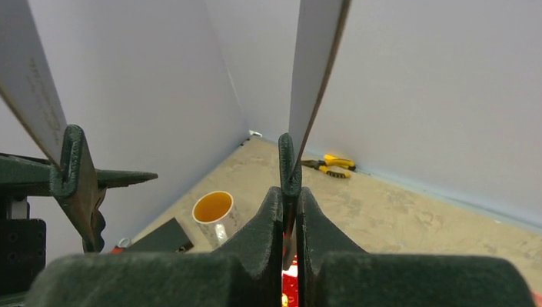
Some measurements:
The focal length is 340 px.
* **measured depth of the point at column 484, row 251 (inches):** 22.8
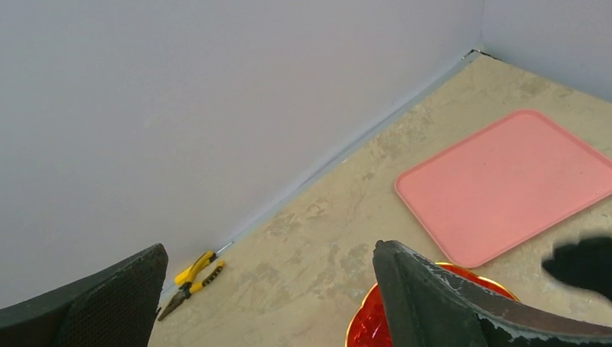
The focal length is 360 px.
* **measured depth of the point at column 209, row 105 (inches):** 23.3
